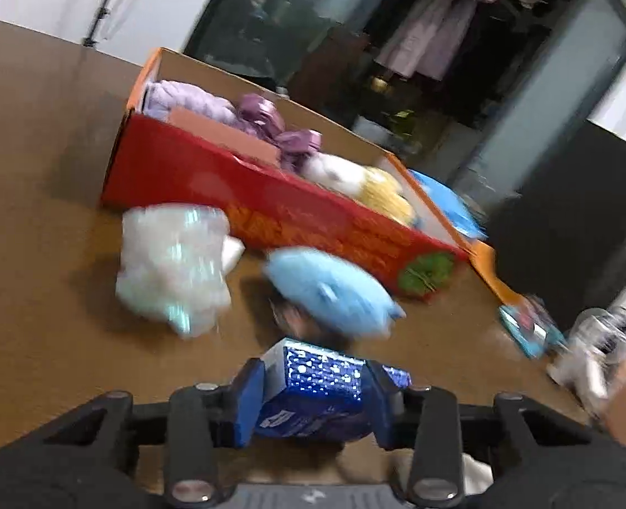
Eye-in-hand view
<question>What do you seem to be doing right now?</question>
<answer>I seem to be picking up a shiny blue packet from the table.</answer>
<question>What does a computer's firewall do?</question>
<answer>It filters network traffic.</answer>
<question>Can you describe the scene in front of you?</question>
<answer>I'm looking across a brown tabletop with several small items scattered on it, including a shiny pale crinkly item, a light blue object and a dark blue packet near my gripper. Behind them is a long red box with soft-looking items inside. In the blurry background there are clothes hanging up.</answer>
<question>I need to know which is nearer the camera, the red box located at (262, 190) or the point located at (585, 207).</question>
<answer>the red box</answer>
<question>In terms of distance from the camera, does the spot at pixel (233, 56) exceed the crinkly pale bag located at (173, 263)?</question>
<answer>yep</answer>
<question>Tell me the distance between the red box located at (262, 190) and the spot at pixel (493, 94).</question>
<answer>352.0cm</answer>
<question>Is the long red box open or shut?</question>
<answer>It is open at the top.</answer>
